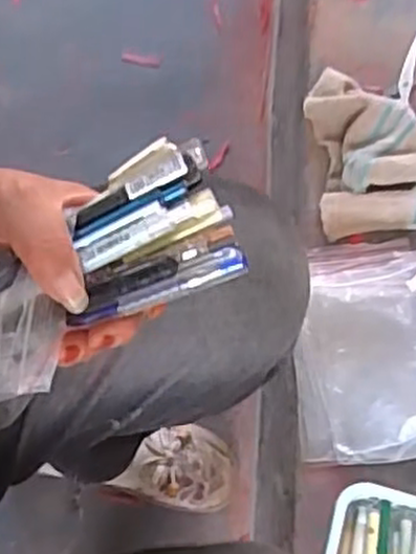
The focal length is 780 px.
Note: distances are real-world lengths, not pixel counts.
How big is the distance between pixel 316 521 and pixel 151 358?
0.317 metres

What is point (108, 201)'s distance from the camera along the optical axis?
0.352 meters

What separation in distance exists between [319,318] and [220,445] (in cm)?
20.1

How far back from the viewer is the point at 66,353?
344 millimetres

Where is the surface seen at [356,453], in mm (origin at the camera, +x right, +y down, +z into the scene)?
(126, 151, 676)

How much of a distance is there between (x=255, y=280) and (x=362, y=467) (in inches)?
12.75

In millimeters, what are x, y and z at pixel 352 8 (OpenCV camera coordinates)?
(149, -280, 855)

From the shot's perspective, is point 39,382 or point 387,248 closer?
point 39,382

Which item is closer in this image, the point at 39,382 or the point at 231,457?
the point at 39,382

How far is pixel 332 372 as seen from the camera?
2.278 feet

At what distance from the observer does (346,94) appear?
0.776 m

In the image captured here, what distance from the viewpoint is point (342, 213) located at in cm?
75.2

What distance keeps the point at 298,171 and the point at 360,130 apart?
0.237ft

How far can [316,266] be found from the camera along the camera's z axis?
0.713m

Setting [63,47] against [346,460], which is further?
[63,47]

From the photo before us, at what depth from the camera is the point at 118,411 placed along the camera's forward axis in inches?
17.57

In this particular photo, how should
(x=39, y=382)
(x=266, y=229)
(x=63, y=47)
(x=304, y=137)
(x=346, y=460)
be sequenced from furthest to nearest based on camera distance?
(x=63, y=47), (x=304, y=137), (x=346, y=460), (x=266, y=229), (x=39, y=382)

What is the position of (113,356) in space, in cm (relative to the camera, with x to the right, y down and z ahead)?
(-5.1, 4.3, 41.8)

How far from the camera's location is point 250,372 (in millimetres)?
450

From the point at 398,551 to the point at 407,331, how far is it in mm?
199

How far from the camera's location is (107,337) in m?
0.348

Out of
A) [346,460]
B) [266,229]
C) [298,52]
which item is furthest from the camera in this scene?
[298,52]
